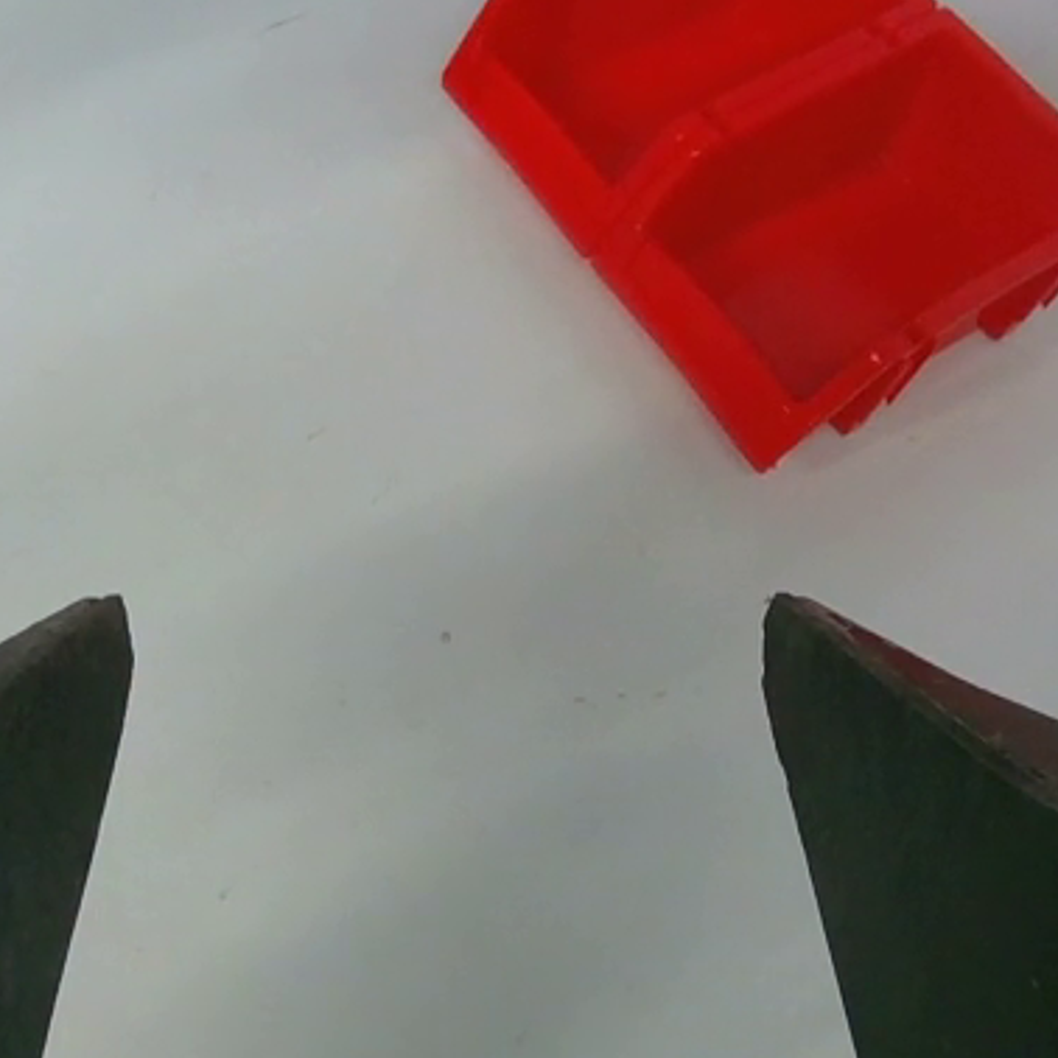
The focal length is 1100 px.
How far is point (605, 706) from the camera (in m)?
0.420
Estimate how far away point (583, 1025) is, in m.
0.376
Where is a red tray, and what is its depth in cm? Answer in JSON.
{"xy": [804, 169], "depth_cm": 48.5}
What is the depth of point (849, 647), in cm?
11.9
